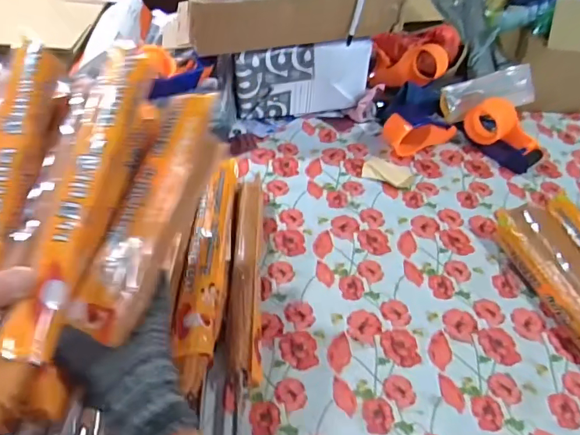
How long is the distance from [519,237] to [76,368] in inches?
25.04

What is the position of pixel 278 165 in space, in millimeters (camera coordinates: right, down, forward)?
(-22, -95, 839)

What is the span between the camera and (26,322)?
0.297 m

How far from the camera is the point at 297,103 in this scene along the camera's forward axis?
922 millimetres

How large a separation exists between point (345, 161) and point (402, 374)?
0.401 m

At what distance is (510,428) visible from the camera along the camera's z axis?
580mm

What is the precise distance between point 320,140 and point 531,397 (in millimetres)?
528

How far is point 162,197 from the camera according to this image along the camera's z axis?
41.8 cm

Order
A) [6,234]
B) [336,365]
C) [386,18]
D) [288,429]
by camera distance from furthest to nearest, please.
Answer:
[386,18] > [336,365] > [288,429] > [6,234]

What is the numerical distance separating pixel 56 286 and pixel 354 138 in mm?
703

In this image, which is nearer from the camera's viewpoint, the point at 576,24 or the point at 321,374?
the point at 321,374

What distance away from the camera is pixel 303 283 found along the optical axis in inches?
26.54

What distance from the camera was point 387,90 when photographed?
91.8cm

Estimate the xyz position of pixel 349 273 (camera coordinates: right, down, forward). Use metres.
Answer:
(0.085, 0.082, 0.695)

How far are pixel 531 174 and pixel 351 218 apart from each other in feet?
1.285

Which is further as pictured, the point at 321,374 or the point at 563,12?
the point at 563,12

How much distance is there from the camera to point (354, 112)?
95.0cm

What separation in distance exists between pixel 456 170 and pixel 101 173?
70.0cm

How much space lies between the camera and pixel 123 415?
12.54 inches

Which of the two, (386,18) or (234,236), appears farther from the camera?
(386,18)

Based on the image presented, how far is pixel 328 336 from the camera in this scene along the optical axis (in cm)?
62.3

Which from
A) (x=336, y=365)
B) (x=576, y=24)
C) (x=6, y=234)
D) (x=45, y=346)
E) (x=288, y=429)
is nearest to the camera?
(x=45, y=346)

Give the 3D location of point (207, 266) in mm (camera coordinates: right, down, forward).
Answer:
(-106, 62, 587)
